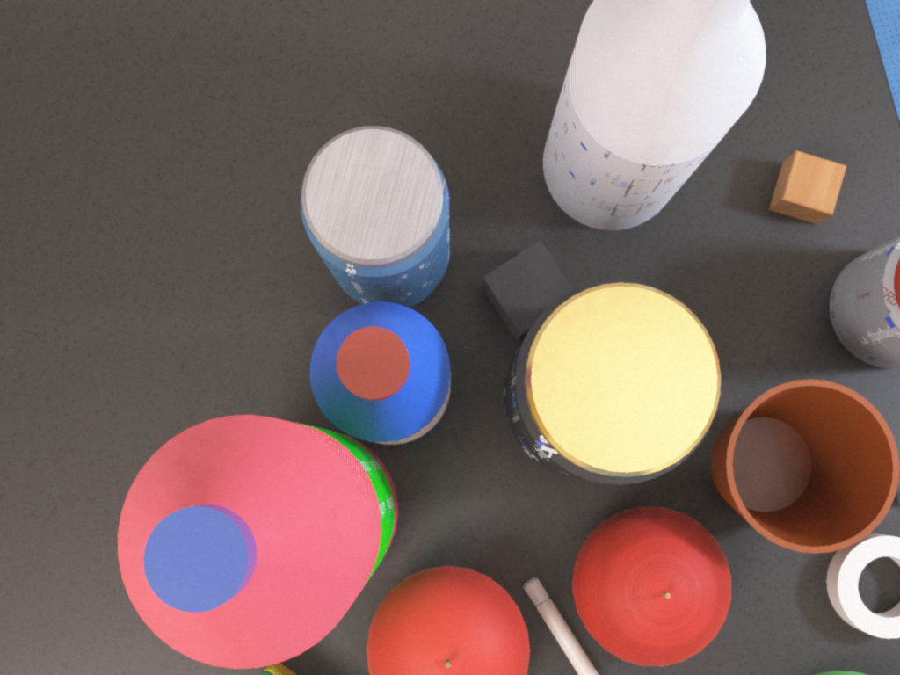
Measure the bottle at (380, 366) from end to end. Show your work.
True span ≈ 6.3 cm
Opposite edges: (380, 302), (380, 442)
Span in the image = 442 - 302 = 140 px
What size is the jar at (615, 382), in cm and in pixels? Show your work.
True span ≈ 9.0 cm
Opposite edges: (513, 357), (716, 408)
Span in the image = √((716 - 513)² + (408 - 357)²) = 209 px
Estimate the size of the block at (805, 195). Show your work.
True span ≈ 3.4 cm
Opposite edges: (799, 218), (817, 156)
Span in the image = √((817 - 799)² + (218 - 156)²) = 65 px
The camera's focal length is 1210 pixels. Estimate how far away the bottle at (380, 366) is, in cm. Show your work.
Depth = focal length · true span / span in the image = 1210 · 6.3 / 140 = 54.5 cm
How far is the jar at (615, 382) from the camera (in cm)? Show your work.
Depth = focal length · true span / span in the image = 1210 · 9.0 / 209 = 52.1 cm
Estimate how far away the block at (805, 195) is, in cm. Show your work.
Depth = focal length · true span / span in the image = 1210 · 3.4 / 65 = 63.3 cm
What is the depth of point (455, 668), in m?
0.571
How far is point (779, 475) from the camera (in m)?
0.651
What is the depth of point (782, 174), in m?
0.662
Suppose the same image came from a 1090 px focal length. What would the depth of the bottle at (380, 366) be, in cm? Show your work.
Depth = focal length · true span / span in the image = 1090 · 6.3 / 140 = 49.0 cm
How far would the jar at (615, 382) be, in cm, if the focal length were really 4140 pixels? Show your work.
Depth = focal length · true span / span in the image = 4140 · 9.0 / 209 = 178.3 cm
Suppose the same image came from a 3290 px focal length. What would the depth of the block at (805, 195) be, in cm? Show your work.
Depth = focal length · true span / span in the image = 3290 · 3.4 / 65 = 172.1 cm
